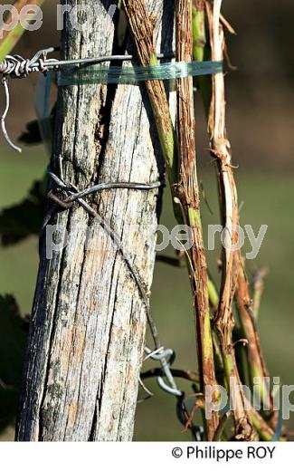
1. I need the actual distance from the green plastic tie at (136, 73) to the spot at pixel (210, 26), not the on-screen one. [metres]
0.103
2. What's the camera depth reading for the green plastic tie? [metres]
0.827
3. What's the range from the camera to the spot at pixel (210, 26)? [metres]
0.900
4. i need the depth for the spot at pixel (134, 157)
[metres]
0.839
5. How far does the spot at pixel (222, 314) lie from the point of view of this shot? [metres]
0.881
